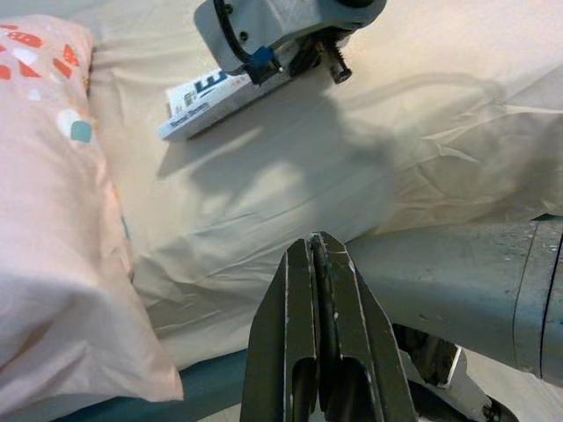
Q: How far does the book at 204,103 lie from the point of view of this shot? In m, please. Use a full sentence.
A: Along the camera's viewing axis, the book at 204,103 is 0.325 meters out.
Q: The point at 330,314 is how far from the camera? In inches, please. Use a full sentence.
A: The point at 330,314 appears at a camera distance of 3.0 inches.
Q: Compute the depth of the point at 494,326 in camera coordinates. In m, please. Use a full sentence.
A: Along the camera's viewing axis, the point at 494,326 is 0.224 meters out.
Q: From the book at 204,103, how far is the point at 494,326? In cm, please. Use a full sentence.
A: The estimated distance from the point at 494,326 to the book at 204,103 is 28.2 centimeters.
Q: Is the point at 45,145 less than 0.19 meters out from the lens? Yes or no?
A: No
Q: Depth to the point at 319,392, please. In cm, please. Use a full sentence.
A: The range from the camera to the point at 319,392 is 7.4 centimeters.
